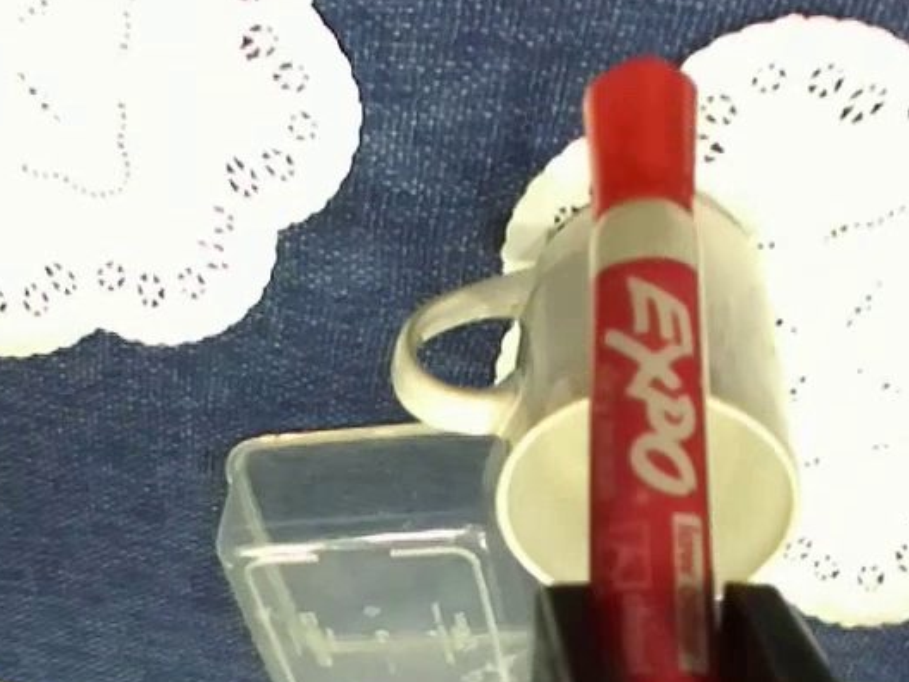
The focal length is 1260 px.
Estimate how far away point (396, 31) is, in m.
0.403
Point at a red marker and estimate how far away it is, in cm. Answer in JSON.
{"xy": [649, 355], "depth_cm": 18.7}
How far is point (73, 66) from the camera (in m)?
0.425
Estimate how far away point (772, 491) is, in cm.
35.9
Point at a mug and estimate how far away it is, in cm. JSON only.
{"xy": [534, 407], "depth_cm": 36.1}
